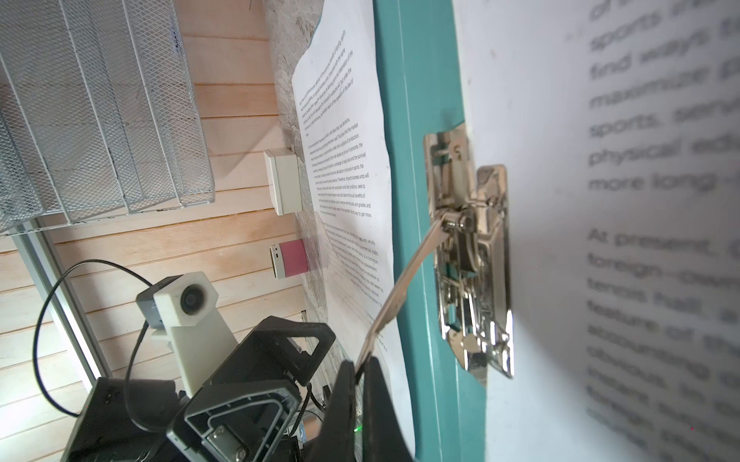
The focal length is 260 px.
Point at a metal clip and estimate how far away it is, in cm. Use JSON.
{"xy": [471, 257], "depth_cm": 9.2}
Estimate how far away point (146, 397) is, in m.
0.209
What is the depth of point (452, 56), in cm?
9.1
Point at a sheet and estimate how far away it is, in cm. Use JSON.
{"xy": [335, 77], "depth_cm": 19.3}
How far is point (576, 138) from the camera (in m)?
0.062
